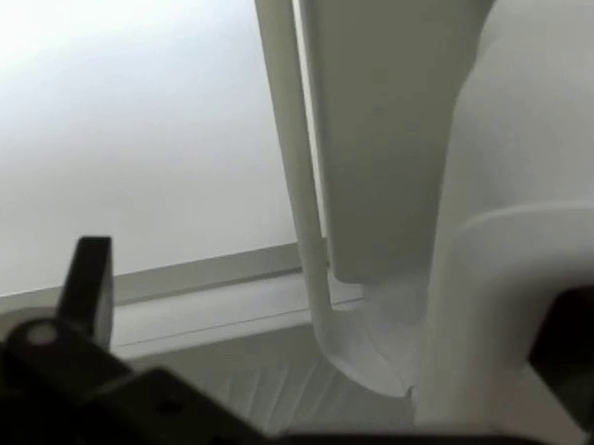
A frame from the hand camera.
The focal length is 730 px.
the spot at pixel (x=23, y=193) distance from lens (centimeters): 70.5
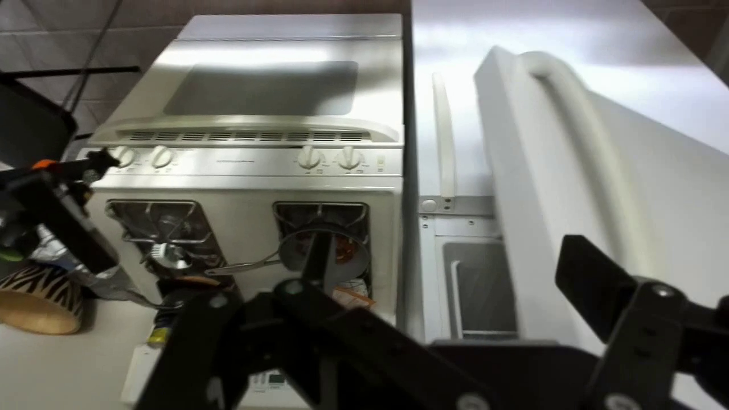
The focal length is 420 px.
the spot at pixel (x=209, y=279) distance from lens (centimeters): 110.4
